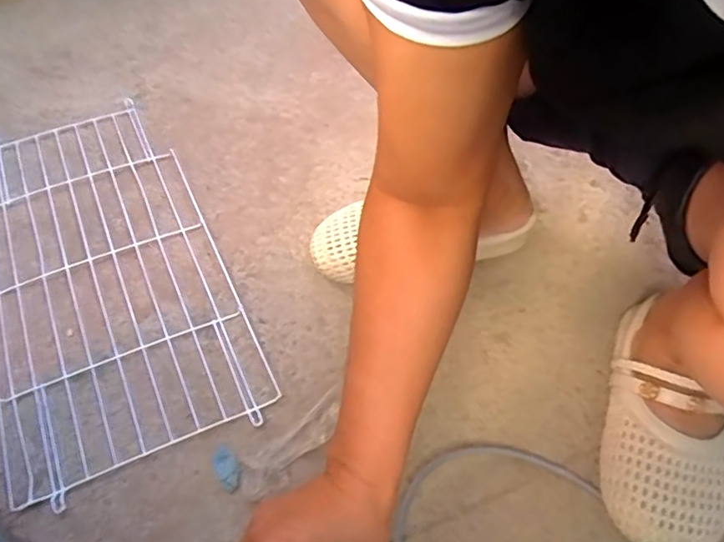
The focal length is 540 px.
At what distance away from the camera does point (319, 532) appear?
333mm

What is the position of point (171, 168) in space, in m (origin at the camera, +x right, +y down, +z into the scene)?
(-0.254, -0.138, 0.701)

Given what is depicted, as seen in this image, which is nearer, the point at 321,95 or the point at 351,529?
the point at 351,529

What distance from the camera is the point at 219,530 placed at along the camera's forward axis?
464 millimetres

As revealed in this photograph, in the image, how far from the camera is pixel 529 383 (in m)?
0.564

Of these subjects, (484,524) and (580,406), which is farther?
(580,406)

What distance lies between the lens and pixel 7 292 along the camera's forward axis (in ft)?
1.866

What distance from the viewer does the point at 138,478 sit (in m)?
0.480

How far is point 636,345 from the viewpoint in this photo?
535 mm

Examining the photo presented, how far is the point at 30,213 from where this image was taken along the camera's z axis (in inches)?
24.74

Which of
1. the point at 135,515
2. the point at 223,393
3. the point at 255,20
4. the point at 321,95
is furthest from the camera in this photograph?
the point at 255,20

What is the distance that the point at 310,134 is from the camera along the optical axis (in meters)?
0.755

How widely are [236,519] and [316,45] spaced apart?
0.695 metres

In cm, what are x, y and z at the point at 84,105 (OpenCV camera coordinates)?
(-39.9, -23.9, 74.5)

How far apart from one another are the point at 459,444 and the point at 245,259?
30.3 centimetres

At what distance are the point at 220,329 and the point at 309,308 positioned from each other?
0.099 m

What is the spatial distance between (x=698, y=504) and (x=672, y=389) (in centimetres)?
9.1

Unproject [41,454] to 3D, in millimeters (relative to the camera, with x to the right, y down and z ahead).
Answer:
(-302, 173, 481)

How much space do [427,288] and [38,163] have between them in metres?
0.581

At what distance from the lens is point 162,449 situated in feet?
1.615

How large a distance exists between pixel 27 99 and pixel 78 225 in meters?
0.256

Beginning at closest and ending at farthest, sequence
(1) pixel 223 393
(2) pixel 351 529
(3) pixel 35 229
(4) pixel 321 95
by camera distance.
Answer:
(2) pixel 351 529 < (1) pixel 223 393 < (3) pixel 35 229 < (4) pixel 321 95

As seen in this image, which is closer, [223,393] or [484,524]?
[484,524]
